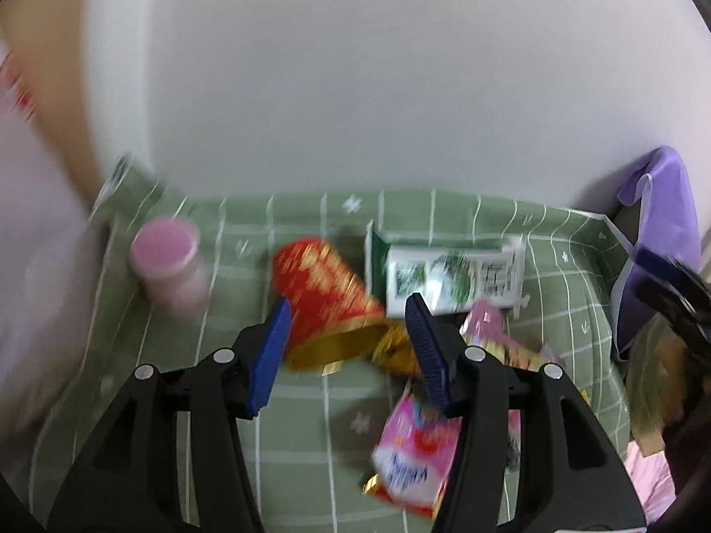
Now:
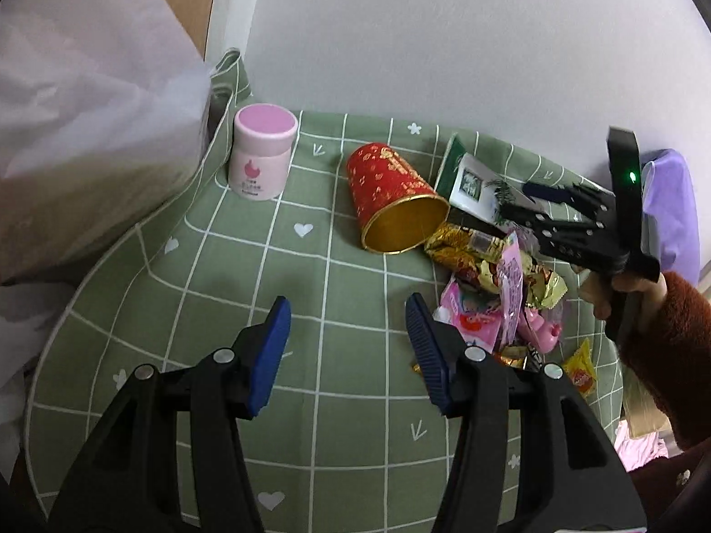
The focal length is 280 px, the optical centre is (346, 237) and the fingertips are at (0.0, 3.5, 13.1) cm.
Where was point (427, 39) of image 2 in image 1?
[347, 86]
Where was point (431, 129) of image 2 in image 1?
[374, 200]
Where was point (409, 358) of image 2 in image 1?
[357, 478]
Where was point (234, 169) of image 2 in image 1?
[149, 301]
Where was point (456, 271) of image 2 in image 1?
[413, 376]
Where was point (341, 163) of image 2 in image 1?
[271, 262]
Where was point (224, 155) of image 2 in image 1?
[131, 294]
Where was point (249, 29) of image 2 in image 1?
[145, 117]
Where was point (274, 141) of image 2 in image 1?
[175, 273]
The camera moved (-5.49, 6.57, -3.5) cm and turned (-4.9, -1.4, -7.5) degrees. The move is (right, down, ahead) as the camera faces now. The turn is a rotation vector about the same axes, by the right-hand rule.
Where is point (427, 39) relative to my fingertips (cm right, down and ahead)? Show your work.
Same point in image 1: (347, 86)
Lens distortion: too large to triangulate
Depth ≈ 20.7 cm
Right of the camera ≈ 7.6 cm
Down from the camera ≈ -18.7 cm
From the fingertips = (right, down, depth) - fingertips = (7.6, -18.7, 20.7) - (0.0, 3.5, 13.1) = (7.6, -22.2, 7.6) cm
Would the fingertips close on that exact spot? no
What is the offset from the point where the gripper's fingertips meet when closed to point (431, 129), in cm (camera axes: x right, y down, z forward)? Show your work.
Same point in image 1: (374, 200)
Lens distortion: too large to triangulate
Depth ≈ 27.2 cm
Right of the camera ≈ 9.0 cm
Down from the camera ≈ -11.5 cm
From the fingertips = (right, down, depth) - fingertips = (9.0, -11.5, 27.2) - (0.0, 3.5, 13.1) = (9.0, -15.0, 14.1) cm
Would the fingertips close on that exact spot? no
